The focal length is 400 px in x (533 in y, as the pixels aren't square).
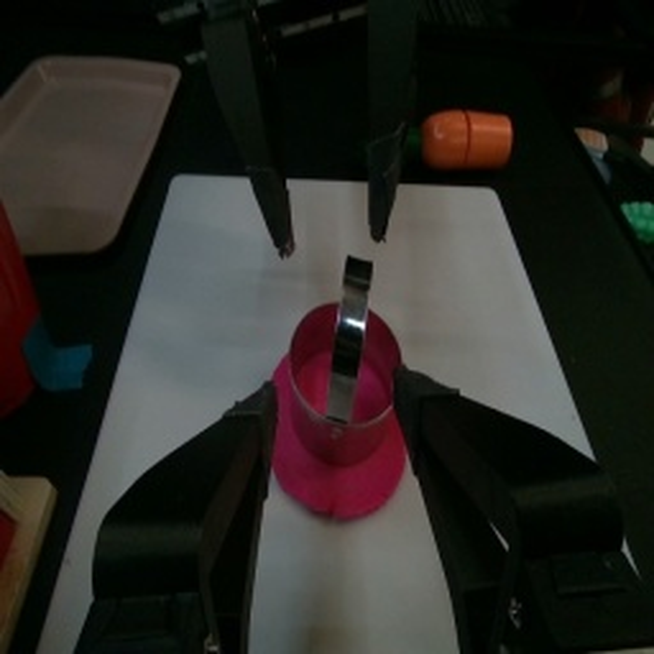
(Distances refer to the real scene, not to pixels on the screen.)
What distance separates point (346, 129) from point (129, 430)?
0.973 feet

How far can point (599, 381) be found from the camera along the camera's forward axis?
10.42 inches

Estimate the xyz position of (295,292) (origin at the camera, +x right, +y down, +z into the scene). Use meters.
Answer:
(-0.025, -0.022, 0.289)

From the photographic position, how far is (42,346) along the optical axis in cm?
22.3

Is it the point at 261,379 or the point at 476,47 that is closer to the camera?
the point at 261,379

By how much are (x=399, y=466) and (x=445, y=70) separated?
0.414 metres

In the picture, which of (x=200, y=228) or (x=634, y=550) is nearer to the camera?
(x=634, y=550)

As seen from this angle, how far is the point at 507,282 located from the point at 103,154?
357 mm

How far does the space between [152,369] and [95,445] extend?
0.149 feet

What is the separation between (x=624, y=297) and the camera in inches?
12.04

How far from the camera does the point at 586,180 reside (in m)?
0.383

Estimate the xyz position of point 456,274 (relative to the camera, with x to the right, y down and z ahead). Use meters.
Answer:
(0.097, -0.033, 0.307)

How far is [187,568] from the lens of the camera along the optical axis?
2.42 inches

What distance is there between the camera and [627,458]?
23.8 cm

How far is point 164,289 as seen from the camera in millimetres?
281

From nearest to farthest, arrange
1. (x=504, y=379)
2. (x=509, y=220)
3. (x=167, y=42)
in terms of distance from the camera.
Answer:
(x=504, y=379), (x=509, y=220), (x=167, y=42)

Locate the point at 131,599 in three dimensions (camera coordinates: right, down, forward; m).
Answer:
(-0.031, 0.031, 0.062)

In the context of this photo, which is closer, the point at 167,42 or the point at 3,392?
the point at 3,392

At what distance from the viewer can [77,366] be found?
0.243 m

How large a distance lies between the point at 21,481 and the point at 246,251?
0.576 feet

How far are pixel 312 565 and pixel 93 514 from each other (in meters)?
0.114

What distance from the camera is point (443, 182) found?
0.364 m

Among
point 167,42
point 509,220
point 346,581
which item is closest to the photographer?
point 346,581
